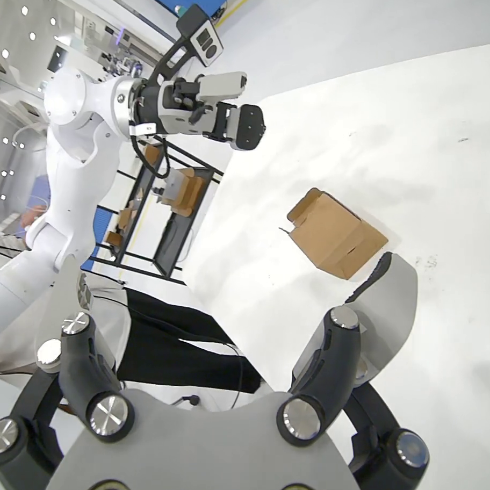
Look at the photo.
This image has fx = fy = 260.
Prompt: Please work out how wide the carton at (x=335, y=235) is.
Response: 8.6 centimetres wide.

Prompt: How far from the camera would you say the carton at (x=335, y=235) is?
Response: Somewhere near 34.1 centimetres.

